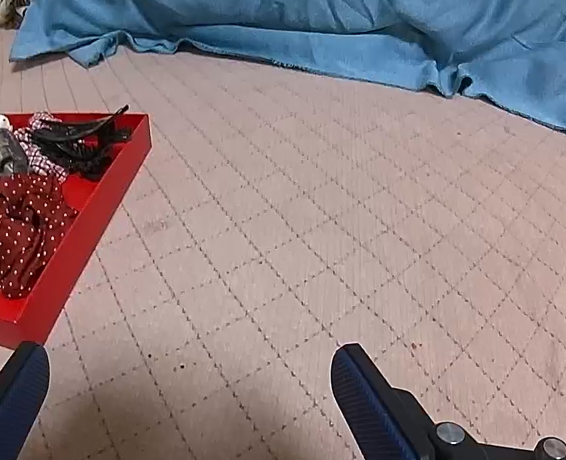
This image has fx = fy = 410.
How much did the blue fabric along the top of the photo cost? I can't tell the fabric's price from the photo.
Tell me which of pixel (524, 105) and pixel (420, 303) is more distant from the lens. Pixel (524, 105)
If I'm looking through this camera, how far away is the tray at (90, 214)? Approx. 24.9 cm
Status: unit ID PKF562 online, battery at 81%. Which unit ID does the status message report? PKF562
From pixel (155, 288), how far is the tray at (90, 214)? Approx. 6.7 cm
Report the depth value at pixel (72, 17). Approx. 54.8 cm
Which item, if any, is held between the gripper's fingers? Nothing
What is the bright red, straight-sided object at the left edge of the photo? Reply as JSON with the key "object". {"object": "tray"}
